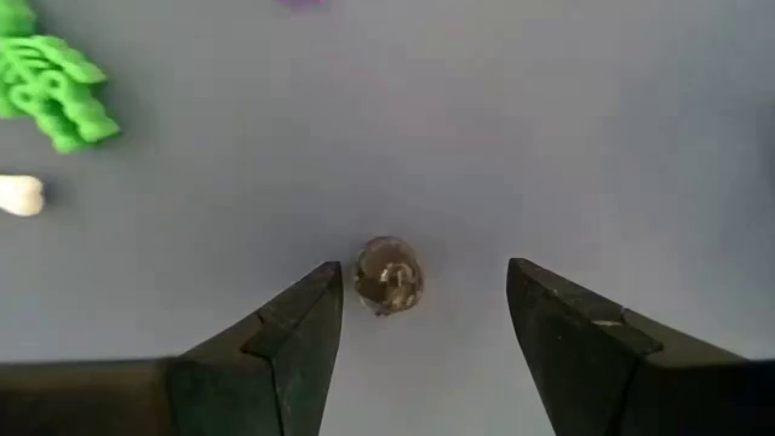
Query: Please say distance from gripper finger tip until the green trinket located at x=53, y=92. (Unit: inches) Just the number.
Result: 3.7
